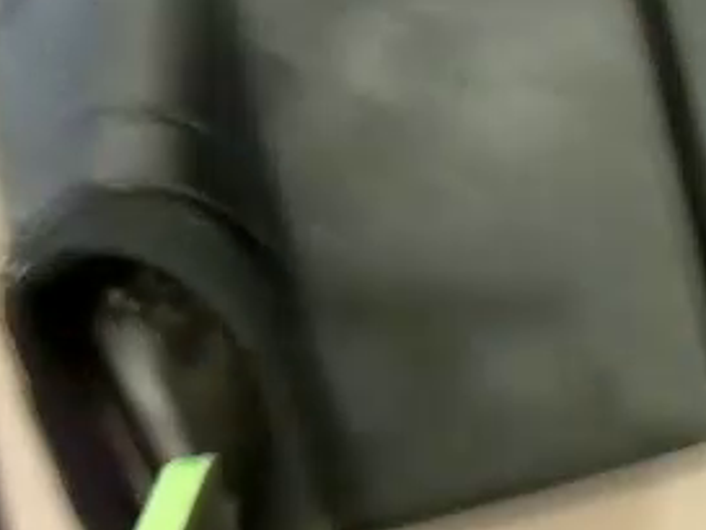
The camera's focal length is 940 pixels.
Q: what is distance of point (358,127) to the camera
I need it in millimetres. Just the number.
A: 302
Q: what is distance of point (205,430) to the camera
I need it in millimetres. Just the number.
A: 286
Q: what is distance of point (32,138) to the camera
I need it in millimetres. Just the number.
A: 254
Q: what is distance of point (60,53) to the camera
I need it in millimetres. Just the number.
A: 258
